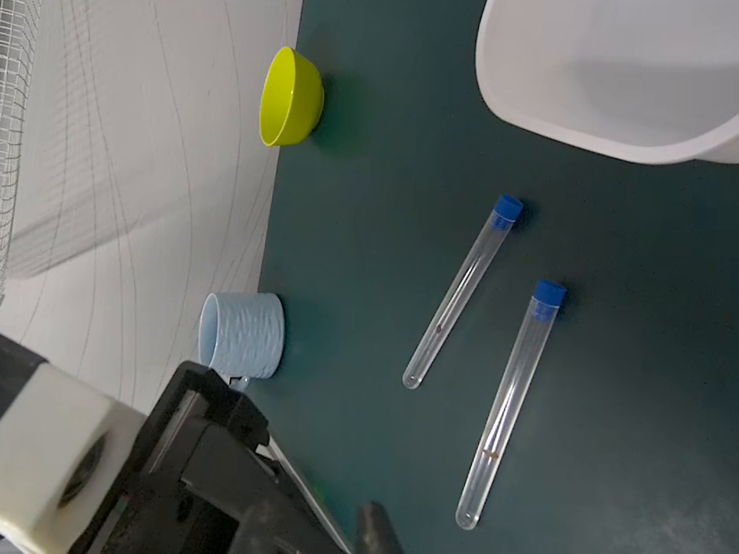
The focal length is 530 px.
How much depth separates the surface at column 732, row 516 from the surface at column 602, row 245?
2 inches

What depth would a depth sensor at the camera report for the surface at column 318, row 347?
22 inches

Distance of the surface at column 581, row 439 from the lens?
12 inches

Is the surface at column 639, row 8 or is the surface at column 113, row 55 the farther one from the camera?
The surface at column 113, row 55

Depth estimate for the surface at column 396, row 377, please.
17 inches

